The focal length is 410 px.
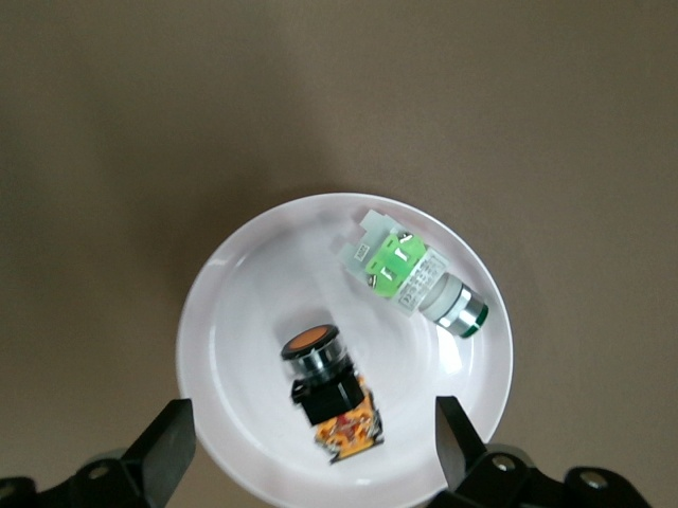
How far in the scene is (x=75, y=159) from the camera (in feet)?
0.769

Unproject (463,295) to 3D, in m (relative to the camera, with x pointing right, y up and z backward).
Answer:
(0.063, -0.021, -0.212)

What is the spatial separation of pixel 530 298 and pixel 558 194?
0.205 ft

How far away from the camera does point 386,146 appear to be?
0.762 ft

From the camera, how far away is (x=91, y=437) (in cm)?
25.0

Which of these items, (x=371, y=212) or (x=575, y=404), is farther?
(x=575, y=404)

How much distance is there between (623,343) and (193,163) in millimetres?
273

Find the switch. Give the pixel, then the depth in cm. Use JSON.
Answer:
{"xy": [329, 397], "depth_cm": 21.4}

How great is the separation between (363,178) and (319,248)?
0.047 meters

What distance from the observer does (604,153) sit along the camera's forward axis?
0.758 feet

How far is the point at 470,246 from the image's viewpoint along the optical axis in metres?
0.237

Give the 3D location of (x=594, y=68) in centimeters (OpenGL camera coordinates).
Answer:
(14.1, 10.5, -22.7)

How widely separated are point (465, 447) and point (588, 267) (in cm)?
17.1

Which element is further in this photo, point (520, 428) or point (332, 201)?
point (520, 428)

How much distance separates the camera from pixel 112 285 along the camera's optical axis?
9.49 inches

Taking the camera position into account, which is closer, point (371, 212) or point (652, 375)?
point (371, 212)

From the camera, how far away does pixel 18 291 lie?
24.2 centimetres

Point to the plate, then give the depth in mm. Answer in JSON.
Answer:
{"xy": [244, 329], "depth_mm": 239}

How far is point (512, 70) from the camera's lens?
0.227 metres
